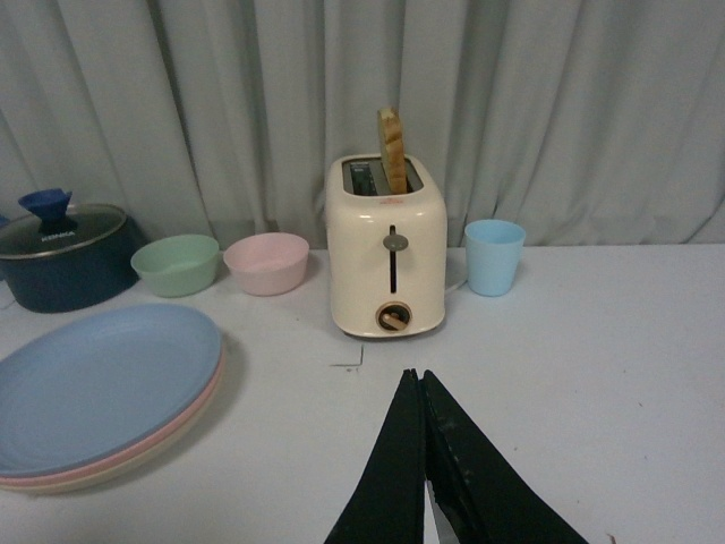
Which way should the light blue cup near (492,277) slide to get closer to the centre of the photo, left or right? left
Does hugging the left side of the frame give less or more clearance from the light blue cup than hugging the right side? more
